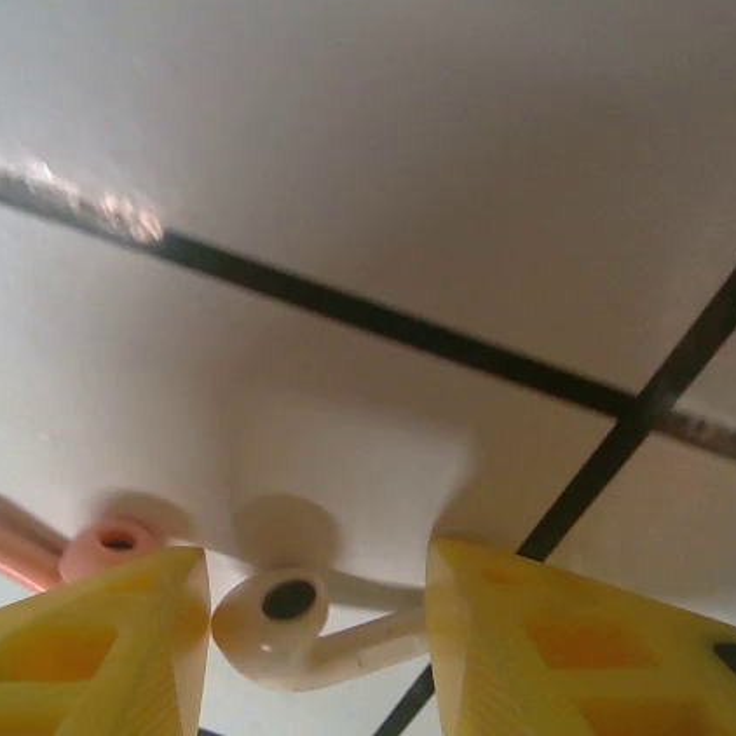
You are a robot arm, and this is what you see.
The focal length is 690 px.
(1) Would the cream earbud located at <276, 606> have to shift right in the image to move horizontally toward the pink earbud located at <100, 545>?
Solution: no
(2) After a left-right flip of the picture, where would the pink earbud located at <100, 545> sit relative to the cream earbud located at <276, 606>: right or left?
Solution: right
